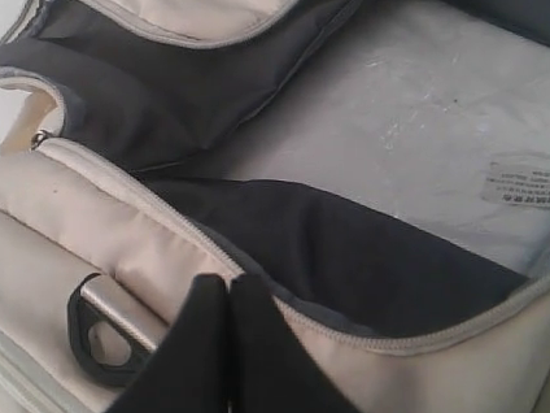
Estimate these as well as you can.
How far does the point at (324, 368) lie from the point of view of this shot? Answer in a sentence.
The z-distance from the camera to the point at (324, 368) is 8.9 inches.

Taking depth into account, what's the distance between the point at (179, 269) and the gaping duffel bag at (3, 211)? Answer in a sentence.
The gaping duffel bag at (3, 211) lies at a distance from the point at (179, 269) of about 3.3 inches.

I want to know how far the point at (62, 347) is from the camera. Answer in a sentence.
The camera sees the point at (62, 347) at a depth of 9.6 inches.

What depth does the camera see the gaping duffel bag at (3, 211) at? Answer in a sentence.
The camera sees the gaping duffel bag at (3, 211) at a depth of 10.3 inches.

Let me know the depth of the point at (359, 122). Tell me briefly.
The camera depth at the point at (359, 122) is 15.9 inches.

